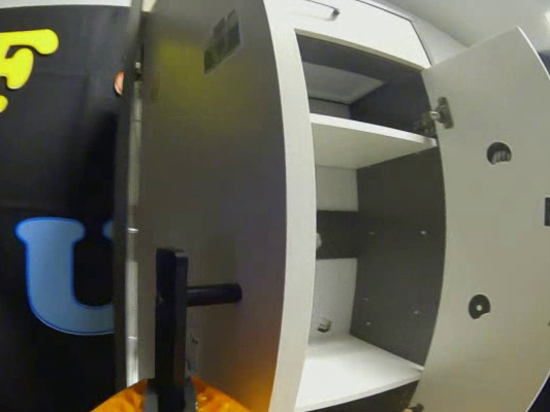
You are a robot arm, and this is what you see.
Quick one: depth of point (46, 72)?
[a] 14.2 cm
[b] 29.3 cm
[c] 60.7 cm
c
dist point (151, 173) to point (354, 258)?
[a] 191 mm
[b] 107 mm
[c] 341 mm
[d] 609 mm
d
